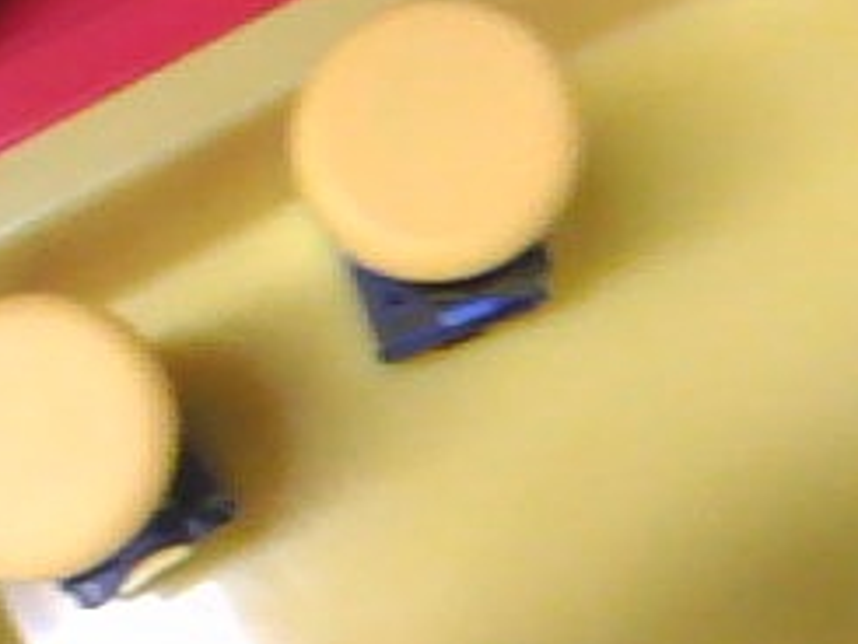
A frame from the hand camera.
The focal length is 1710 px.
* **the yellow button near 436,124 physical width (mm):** 37
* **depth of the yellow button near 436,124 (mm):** 224
